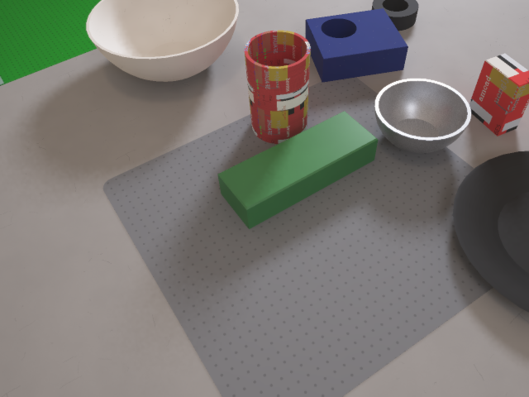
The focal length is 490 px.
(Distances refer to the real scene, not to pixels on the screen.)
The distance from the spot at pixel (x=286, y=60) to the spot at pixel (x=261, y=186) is 0.140 m.
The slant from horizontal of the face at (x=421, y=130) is 0°.
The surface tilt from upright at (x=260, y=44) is 0°.
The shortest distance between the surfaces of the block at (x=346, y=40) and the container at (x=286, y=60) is 0.054 m.
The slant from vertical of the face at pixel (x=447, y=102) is 19°.
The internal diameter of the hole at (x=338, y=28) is 0.041 m.
